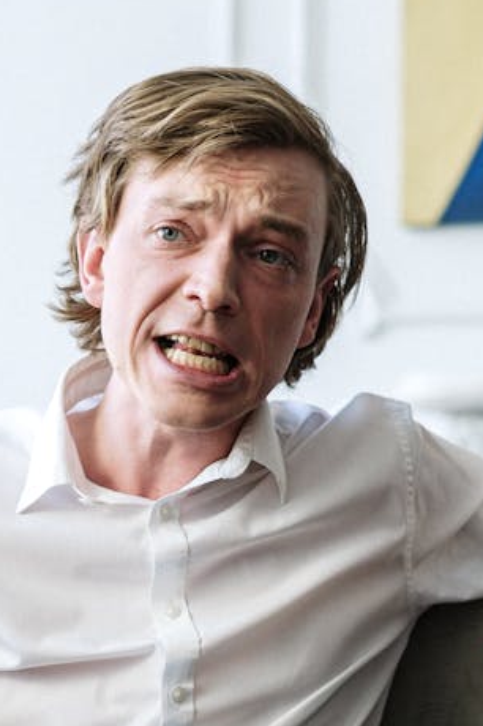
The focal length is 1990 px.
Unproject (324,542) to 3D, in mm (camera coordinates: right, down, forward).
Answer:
(69, 148, 1645)

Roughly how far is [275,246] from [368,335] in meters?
1.51

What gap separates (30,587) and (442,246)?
1.65 meters

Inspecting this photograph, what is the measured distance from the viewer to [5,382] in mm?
3298

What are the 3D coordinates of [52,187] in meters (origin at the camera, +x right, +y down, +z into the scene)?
(-0.32, -0.29, 3.34)

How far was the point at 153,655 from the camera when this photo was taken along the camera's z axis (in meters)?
1.57

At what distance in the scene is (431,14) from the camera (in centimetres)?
316

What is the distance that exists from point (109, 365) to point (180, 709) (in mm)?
370

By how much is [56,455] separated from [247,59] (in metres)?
1.73

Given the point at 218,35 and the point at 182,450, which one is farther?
the point at 218,35

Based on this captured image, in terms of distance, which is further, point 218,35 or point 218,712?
point 218,35

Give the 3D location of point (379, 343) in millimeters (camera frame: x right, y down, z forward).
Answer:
(217, -30, 3164)

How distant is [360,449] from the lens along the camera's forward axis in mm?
1692

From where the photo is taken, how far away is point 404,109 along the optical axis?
315 centimetres

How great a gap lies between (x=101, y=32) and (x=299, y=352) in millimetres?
1599

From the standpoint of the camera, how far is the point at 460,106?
313 centimetres

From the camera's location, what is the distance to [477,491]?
67.4 inches

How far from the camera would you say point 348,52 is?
3.21 metres

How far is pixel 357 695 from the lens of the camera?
5.36ft

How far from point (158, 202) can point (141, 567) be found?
31cm

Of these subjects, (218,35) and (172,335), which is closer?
(172,335)
